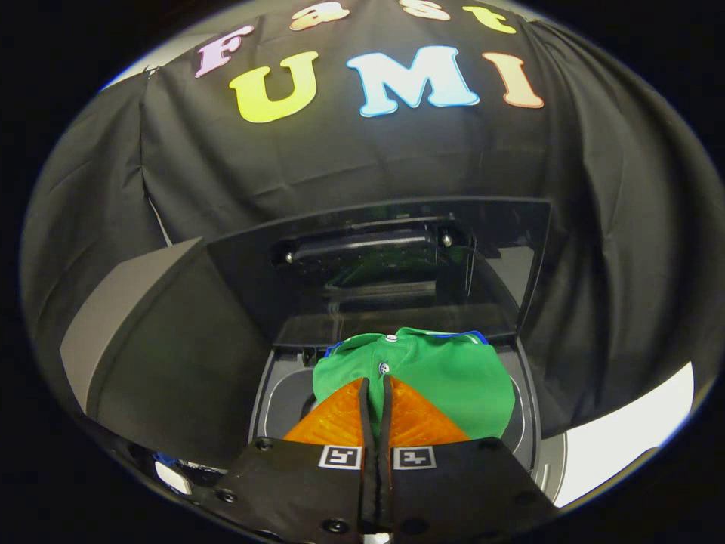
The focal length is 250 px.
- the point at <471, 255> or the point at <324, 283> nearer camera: The point at <471, 255>
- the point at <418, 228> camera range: 23 cm
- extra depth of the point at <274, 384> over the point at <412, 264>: 8 cm
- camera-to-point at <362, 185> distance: 73 cm
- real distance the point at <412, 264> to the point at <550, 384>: 99 cm
